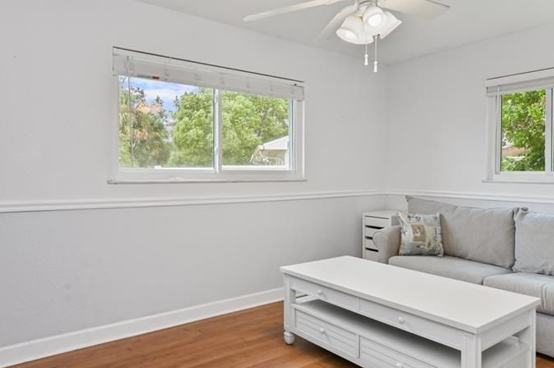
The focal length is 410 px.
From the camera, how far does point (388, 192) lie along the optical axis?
4661mm

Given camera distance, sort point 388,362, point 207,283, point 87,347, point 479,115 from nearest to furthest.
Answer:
point 388,362 → point 87,347 → point 207,283 → point 479,115

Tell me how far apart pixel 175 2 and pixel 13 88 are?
4.03 feet

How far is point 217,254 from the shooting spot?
3.25 metres

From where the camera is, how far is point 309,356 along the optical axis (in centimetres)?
259

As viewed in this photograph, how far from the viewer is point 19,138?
2.33 m

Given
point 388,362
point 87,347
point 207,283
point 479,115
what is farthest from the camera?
point 479,115

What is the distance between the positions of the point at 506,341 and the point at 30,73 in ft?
10.0

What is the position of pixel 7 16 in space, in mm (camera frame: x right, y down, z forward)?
(-1592, -992, 2269)

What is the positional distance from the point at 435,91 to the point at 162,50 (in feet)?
8.94

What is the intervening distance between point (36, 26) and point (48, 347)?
6.50 ft

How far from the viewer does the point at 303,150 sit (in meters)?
3.84

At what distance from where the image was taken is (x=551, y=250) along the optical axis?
2999mm

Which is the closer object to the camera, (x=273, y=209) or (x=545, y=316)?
(x=545, y=316)

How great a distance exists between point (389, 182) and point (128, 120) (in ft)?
9.70

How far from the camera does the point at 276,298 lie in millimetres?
3640

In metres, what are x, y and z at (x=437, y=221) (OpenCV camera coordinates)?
(1.34, 0.31, 3.58)

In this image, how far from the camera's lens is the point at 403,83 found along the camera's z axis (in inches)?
176

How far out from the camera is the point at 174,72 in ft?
9.75

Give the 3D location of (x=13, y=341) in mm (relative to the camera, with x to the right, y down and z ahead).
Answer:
(-1567, 935, 2328)

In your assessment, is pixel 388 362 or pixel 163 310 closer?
pixel 388 362

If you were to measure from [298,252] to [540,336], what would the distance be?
6.08 feet
